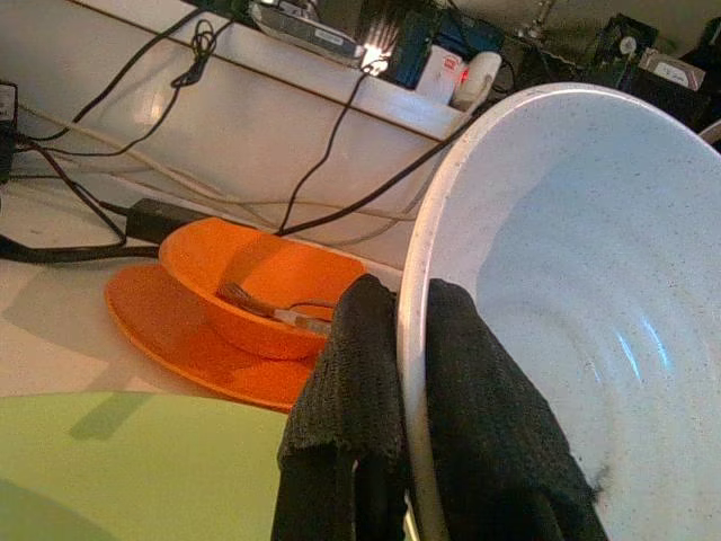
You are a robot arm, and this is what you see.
Of the spot at column 359, row 374 and the spot at column 46, row 185, the more remote from the camera is the spot at column 46, row 185.
Along the camera's viewing axis, the spot at column 125, row 121 is 0.51 m out.
The camera is separated from the spot at column 668, row 178 by 0.14 m.
The range from the camera to the spot at column 363, row 54 is 0.46 m.
In this image, the depth of the spot at column 633, row 228 is roughly 0.15 m.
From where the picture was taken, the spot at column 603, row 340 is about 0.16 m away.
From the spot at column 633, row 228 to the spot at column 125, row 121 it is 0.53 m.
